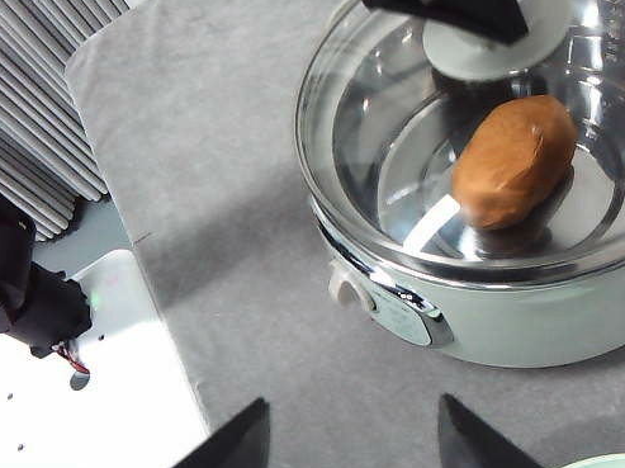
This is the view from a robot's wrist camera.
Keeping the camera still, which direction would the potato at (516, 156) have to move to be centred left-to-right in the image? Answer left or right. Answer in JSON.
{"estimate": "left"}
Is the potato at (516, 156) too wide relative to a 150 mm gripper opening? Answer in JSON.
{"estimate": false}
